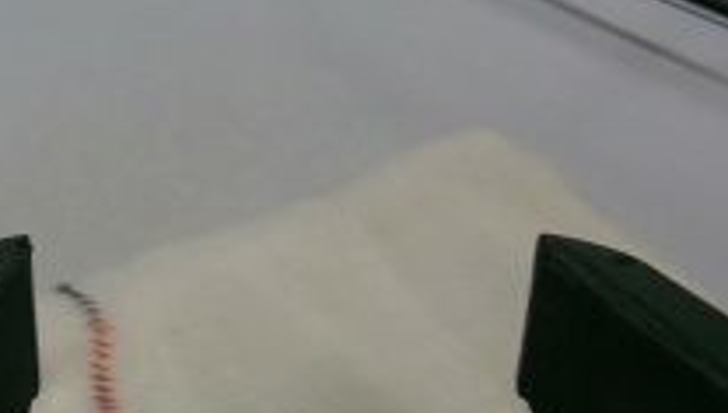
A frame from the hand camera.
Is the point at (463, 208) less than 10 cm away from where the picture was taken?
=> No
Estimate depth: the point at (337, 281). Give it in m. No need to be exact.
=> Around 0.18 m
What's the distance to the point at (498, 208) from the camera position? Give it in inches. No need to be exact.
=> Around 8 in
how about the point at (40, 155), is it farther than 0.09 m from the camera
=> Yes
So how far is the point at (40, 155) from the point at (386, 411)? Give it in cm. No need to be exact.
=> Around 12 cm
